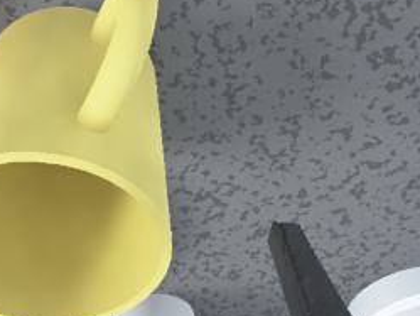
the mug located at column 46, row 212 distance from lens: 0.190 meters
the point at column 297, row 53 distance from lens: 0.208 meters
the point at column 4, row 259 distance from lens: 0.164 meters
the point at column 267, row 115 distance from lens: 0.228 meters
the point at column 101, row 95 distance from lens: 0.115 meters
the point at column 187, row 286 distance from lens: 0.309 meters
